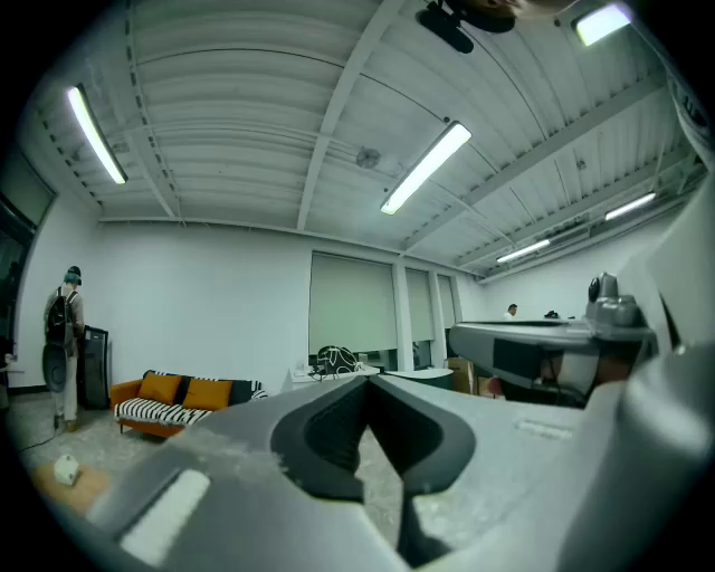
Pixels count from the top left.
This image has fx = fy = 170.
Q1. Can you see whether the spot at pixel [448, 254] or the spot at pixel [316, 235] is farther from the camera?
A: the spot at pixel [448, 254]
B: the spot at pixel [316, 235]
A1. A

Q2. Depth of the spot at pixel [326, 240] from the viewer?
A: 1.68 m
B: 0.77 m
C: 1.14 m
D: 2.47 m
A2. D

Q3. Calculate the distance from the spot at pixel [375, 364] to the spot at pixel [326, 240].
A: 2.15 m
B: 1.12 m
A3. A

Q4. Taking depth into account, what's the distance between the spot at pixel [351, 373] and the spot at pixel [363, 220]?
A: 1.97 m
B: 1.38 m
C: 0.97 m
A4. A

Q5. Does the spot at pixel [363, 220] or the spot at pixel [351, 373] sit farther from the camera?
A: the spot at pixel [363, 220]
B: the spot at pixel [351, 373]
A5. A

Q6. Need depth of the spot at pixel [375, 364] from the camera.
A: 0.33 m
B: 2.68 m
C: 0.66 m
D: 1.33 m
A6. B

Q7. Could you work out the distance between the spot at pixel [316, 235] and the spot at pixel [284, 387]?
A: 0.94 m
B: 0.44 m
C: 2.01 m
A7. C

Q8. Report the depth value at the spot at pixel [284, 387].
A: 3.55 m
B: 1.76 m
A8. B

